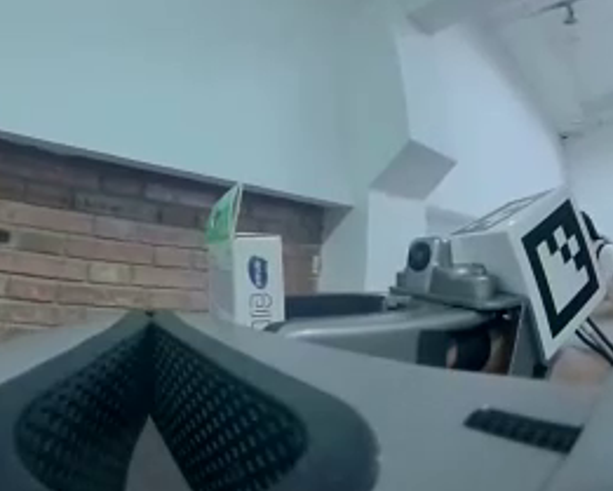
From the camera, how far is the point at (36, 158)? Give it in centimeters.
66.8 cm
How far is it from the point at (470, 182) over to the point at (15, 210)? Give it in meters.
2.121 m
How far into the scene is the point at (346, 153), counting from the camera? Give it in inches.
51.3 in
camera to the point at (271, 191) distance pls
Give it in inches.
42.4 in
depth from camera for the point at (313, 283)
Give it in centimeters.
140.5 cm
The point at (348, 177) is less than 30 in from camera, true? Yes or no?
no
